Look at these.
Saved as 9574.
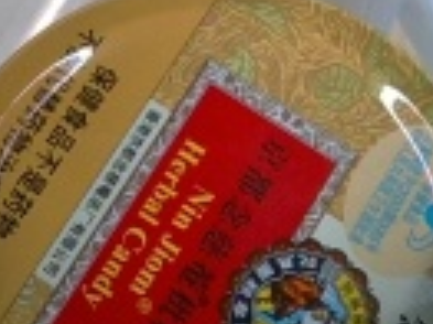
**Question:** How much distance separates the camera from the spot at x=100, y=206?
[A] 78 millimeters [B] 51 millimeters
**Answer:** A

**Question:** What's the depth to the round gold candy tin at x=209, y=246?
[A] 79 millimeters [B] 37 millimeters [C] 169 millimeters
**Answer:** A

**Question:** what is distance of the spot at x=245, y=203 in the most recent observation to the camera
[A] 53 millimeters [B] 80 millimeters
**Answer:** B

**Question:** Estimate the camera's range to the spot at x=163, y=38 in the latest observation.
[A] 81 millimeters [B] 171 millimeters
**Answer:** A

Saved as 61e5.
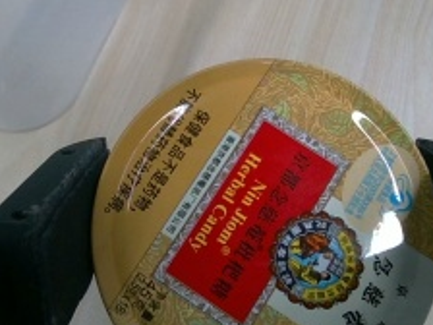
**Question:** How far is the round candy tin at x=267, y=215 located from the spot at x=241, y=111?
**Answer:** 20 millimeters

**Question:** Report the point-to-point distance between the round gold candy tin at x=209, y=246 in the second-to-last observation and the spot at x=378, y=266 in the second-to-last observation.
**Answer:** 19 millimeters

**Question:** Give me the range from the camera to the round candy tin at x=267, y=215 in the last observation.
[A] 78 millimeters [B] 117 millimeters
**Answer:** A

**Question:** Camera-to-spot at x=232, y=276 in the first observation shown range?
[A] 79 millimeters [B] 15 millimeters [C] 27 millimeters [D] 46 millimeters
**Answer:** A

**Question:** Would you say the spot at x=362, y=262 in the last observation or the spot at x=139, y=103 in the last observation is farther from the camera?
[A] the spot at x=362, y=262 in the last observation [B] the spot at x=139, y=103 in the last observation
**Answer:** B

